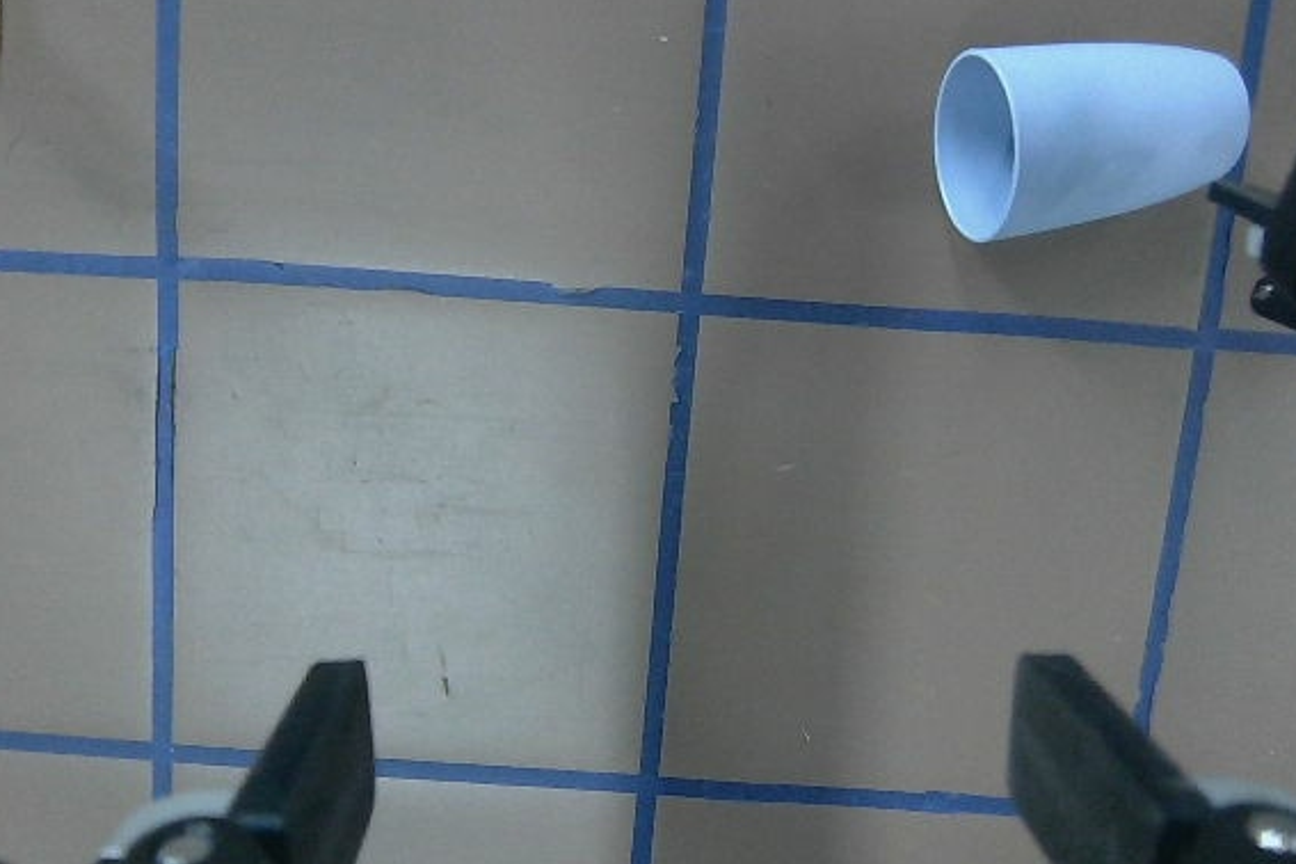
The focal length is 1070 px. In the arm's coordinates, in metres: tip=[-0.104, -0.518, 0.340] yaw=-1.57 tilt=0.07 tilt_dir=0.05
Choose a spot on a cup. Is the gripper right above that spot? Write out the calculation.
Cup: at (1054, 133)
Spot straight below the gripper: (657, 404)
Error right in the image ≈ 0.148 m
Error up in the image ≈ 0.110 m
Image right, in the arm's axes = (cos(yaw), sin(yaw)) = (cos(-1.57), sin(-1.57)) = (0.001, -1.000)
Image up, in the arm's axes = (-sin(yaw), cos(yaw)) = (1.000, 0.001)
Move = error right · image right + error up · image up = 0.148 · (0.001, -1.000) + 0.110 · (1.000, 0.001) = (0.110, -0.148) m
Goal = tip + move = (-0.104, -0.518) + (0.110, -0.148) = (0.006, -0.666) m
Length of the move = √(0.110² + (-0.148)²) = 0.184 m
Lined up (within 0.02 m)? 0.184 ≥ 0.02, so no
